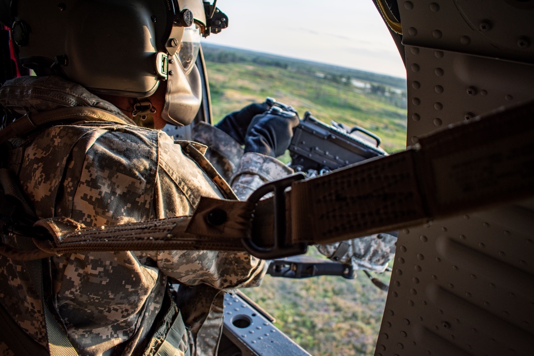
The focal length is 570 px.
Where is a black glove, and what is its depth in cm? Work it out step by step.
Pixel: (241, 120)
Opposite edges: (225, 132), (266, 102)
Span in the image = sqrt((266 - 225)**2 + (132 - 102)**2) = 51 px
Real span ~ 12.1 cm
Distance from the camera = focal length * real span / span in the image = 570 * 12.1 / 51 = 135.2 cm
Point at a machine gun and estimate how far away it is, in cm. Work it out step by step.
Pixel: (327, 142)
Opposite edges: (269, 112), (386, 154)
Span in the image = sqrt((386 - 269)**2 + (154 - 112)**2) = 124 px
Real span ~ 29.8 cm
Distance from the camera = focal length * real span / span in the image = 570 * 29.8 / 124 = 137.0 cm
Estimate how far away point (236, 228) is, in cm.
64.9
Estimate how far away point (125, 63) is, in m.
0.891
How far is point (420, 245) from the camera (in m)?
0.802
